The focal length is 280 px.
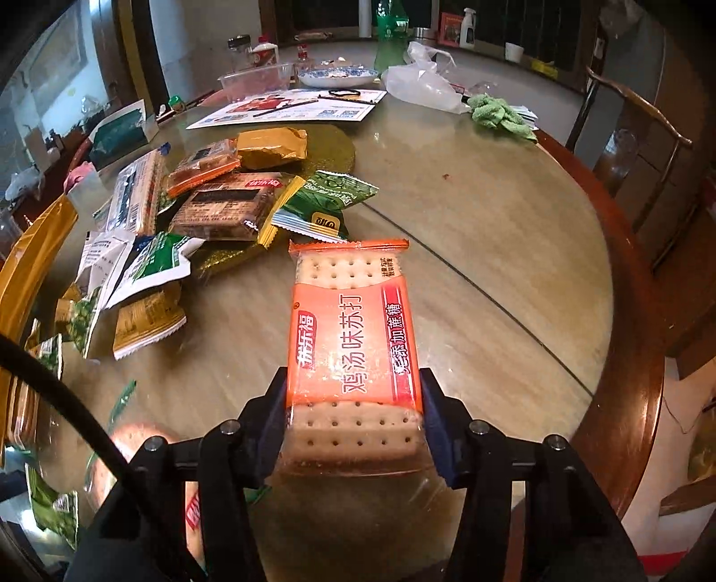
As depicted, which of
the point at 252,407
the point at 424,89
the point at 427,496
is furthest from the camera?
the point at 424,89

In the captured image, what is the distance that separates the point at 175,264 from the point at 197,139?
336 mm

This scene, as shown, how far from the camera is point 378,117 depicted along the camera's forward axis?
34.9 cm

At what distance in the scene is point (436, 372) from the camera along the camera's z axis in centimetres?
15.3

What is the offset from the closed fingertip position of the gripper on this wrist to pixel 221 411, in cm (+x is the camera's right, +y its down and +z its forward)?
(-8.1, 2.8, 1.3)

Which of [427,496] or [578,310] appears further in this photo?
[578,310]

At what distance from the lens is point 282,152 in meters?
0.222

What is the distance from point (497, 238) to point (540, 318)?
0.081 m

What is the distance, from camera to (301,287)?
12.8 cm

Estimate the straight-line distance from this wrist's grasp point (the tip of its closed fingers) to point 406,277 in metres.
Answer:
0.090

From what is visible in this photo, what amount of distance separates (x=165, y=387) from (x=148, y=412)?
24 millimetres

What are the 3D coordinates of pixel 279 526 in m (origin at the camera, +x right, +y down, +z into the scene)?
(-0.039, 0.118, 0.106)

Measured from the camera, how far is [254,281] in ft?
0.635

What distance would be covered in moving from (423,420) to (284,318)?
0.113 meters

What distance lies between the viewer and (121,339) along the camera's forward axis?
0.112 metres

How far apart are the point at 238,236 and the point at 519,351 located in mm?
204

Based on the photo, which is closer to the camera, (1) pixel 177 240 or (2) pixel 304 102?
(1) pixel 177 240

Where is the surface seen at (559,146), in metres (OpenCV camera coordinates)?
(0.418, -0.318, 0.378)

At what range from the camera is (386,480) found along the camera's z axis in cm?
12.1

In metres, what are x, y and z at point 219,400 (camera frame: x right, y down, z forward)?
(-0.082, 0.059, 0.145)

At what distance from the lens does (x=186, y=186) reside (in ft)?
0.590

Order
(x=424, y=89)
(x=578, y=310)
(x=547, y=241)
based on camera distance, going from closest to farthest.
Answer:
1. (x=578, y=310)
2. (x=547, y=241)
3. (x=424, y=89)

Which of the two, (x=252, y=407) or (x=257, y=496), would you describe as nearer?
(x=252, y=407)

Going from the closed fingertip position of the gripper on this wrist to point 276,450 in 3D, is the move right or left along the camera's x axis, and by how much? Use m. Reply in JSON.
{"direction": "left", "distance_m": 0.028}

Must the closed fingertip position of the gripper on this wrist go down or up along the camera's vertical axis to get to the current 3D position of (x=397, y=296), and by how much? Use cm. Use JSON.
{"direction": "up", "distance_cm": 3.9}

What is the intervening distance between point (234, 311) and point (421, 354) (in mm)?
128

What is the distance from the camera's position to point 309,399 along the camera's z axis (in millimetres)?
98
